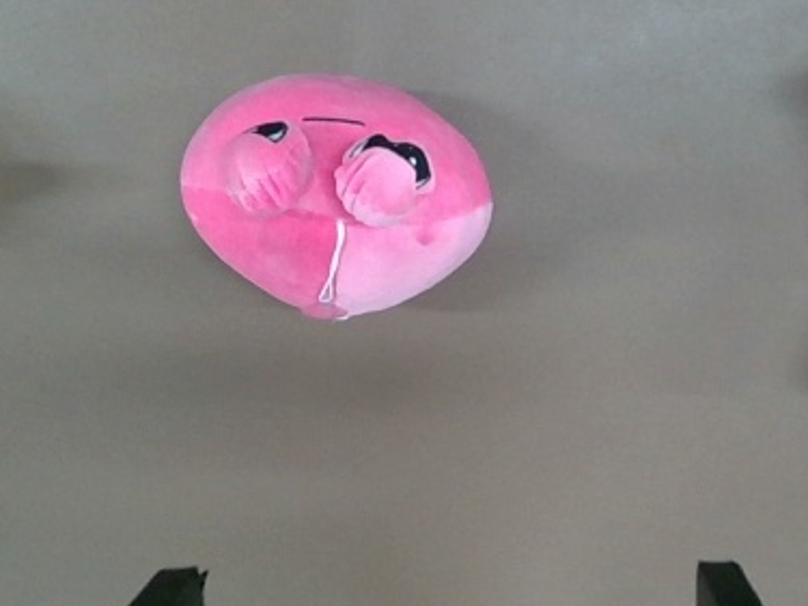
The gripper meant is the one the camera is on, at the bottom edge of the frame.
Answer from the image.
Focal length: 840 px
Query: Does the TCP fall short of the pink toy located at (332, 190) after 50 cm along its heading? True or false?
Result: False
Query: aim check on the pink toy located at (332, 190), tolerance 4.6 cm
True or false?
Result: False
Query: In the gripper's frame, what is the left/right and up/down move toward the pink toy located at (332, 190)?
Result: 8.0 cm left; 7.1 cm up
